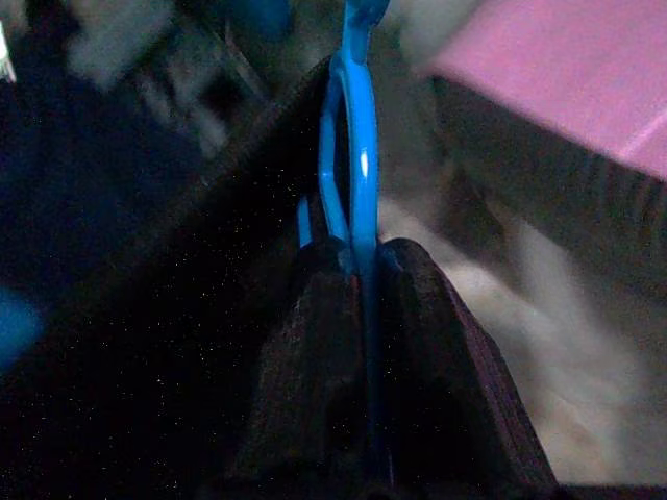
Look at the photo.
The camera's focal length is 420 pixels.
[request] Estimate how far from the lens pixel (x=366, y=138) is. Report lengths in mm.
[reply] approx. 95 millimetres
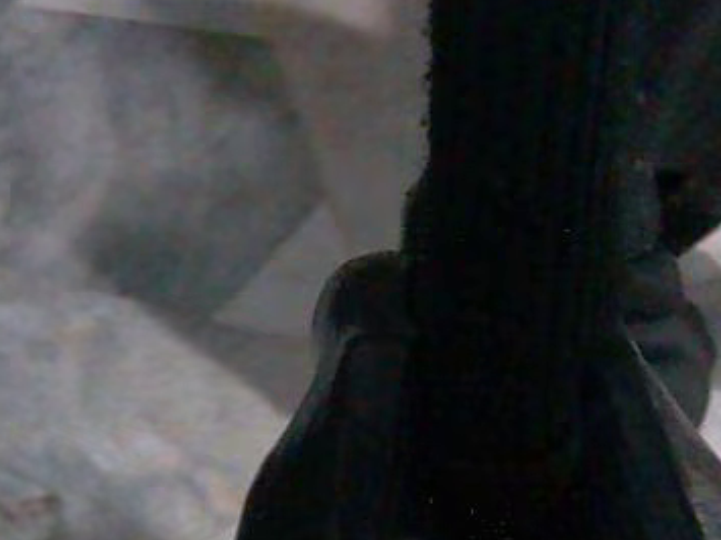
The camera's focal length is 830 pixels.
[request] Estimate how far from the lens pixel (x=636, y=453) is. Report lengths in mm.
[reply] approx. 64 millimetres
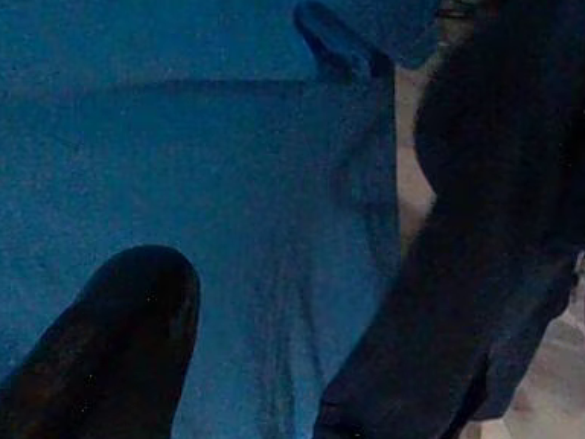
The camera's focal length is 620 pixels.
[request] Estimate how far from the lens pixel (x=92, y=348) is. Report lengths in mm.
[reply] approx. 70 millimetres
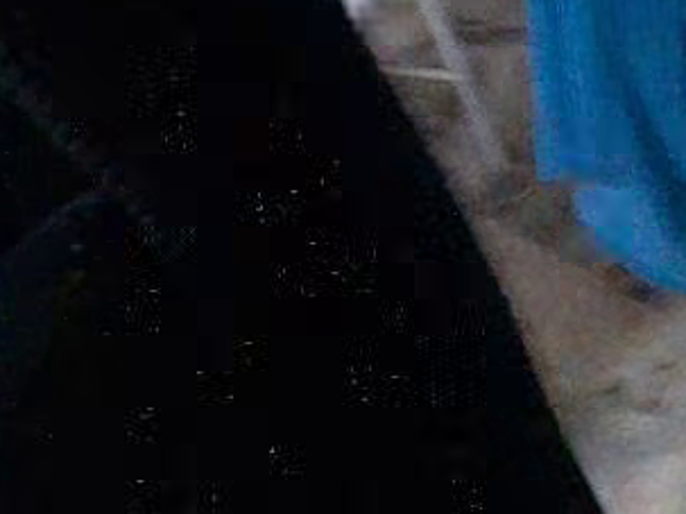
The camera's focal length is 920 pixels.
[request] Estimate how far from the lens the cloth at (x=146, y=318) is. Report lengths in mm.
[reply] approx. 86 millimetres
